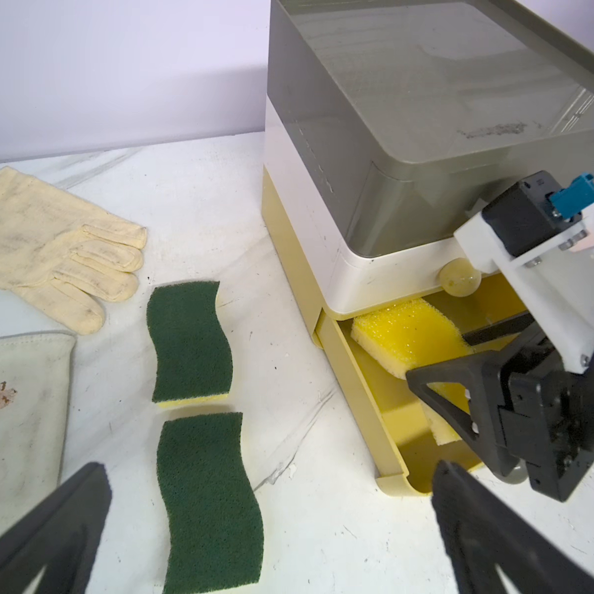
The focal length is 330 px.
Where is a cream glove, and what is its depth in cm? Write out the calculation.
Position in the image: (33, 240)
Endpoints: (9, 289), (62, 190)
Span in the image = √((62 − 9)² + (289 − 190)²) = 112 px
Real span ≈ 13.6 cm
Distance from the camera = focal length × real span ÷ span in the image = 330 × 13.6 ÷ 112 = 40.1 cm
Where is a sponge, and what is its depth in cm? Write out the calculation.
Position in the image: (215, 518)
Endpoints: (165, 505), (256, 500)
Span in the image = √((256 − 165)² + (505 − 500)²) = 91 px
Real span ≈ 6.9 cm
Distance from the camera = focal length × real span ÷ span in the image = 330 × 6.9 ÷ 91 = 25.0 cm
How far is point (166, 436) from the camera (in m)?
0.28
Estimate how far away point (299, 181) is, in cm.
28.2
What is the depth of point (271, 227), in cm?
40.2
